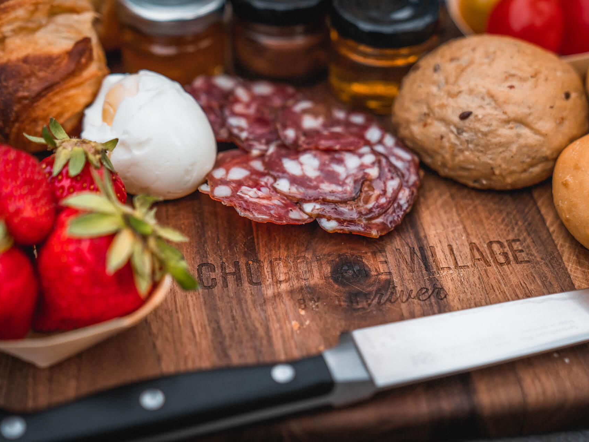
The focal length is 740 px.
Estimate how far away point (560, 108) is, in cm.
25.4
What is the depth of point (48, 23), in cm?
25.7
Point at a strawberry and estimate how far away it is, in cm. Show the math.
Location: (103, 259)
Opposite edges: (33, 323), (156, 199)
Span in pixels = sqrt((156 - 33)^2 + (323 - 199)^2) = 175 px
Actual span: about 4.5 cm
Depth = focal length * actual span / span in pixels = 740 * 4.5 / 175 = 19.0 cm
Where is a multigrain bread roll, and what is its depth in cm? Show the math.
Location: (491, 111)
Opposite edges: (394, 108), (586, 113)
Span in pixels = sqrt((586 - 394)^2 + (113 - 108)^2) = 192 px
Actual span: about 6.6 cm
Depth = focal length * actual span / span in pixels = 740 * 6.6 / 192 = 25.4 cm
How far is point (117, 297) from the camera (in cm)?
19.6
